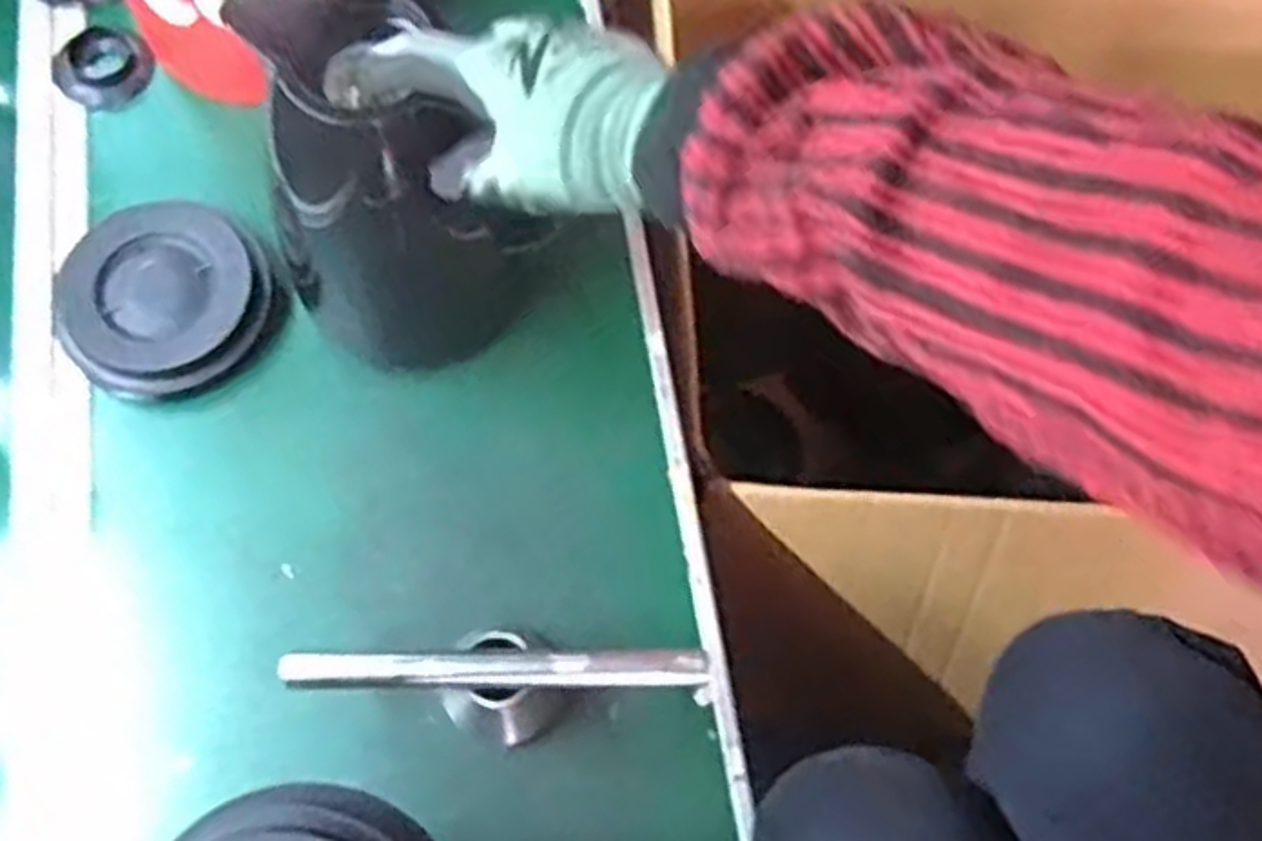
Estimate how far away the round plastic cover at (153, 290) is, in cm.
67.4
